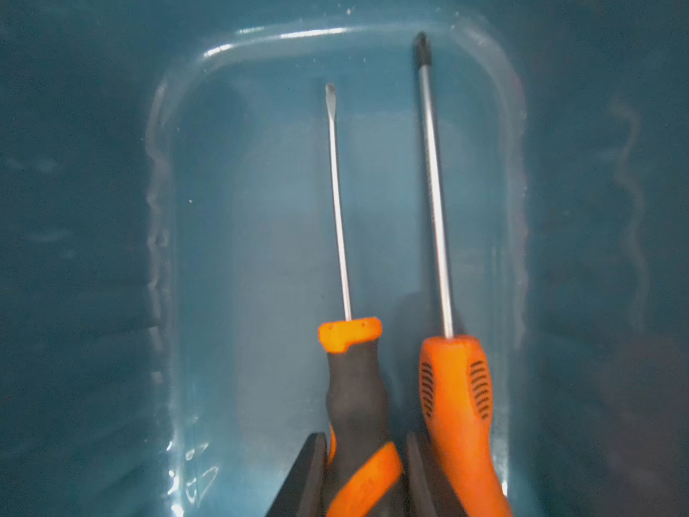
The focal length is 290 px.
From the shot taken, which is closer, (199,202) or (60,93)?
(60,93)

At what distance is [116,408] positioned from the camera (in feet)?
0.333

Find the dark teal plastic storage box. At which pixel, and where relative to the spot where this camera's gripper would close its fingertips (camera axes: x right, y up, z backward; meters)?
(255, 233), offset (-0.036, 0.064, -0.021)

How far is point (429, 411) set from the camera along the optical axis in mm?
88

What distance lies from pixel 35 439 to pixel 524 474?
151mm

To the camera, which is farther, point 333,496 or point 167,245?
point 167,245

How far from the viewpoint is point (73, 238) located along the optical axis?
0.299 ft

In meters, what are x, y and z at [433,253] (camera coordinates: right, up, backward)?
(0.033, 0.001, -0.104)

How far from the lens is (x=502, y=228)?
0.101 m

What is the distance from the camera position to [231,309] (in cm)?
11.4

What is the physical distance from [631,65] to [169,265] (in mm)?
151

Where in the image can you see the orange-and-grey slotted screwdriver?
[356,380]

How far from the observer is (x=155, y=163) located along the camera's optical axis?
114 mm

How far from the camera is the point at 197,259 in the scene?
11.6cm

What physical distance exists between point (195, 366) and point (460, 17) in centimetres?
15.4

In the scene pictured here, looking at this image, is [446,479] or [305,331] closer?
[446,479]

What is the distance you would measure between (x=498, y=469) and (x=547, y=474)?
1.6cm

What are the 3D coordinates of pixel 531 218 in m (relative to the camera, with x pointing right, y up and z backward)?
(0.064, 0.013, -0.098)

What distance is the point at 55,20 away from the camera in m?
0.084
